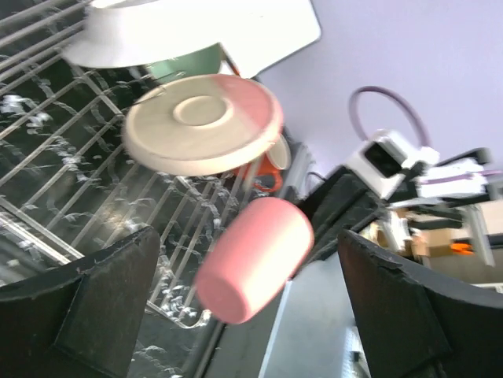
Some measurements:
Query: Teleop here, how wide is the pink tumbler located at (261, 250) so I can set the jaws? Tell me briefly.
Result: 6.7 centimeters or so.
